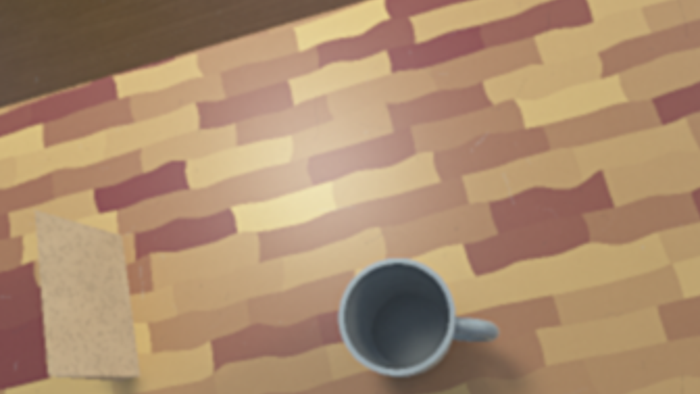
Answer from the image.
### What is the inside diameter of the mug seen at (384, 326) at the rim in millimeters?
~67 mm

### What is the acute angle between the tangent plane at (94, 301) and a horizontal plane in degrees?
~79 deg

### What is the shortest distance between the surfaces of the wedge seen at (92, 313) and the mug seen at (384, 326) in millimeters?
~184 mm

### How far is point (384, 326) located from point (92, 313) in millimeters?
~219 mm

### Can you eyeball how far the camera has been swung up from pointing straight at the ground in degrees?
~23 deg

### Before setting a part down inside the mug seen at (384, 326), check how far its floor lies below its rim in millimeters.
~76 mm

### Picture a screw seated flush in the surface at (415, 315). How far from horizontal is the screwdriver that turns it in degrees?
~90 deg

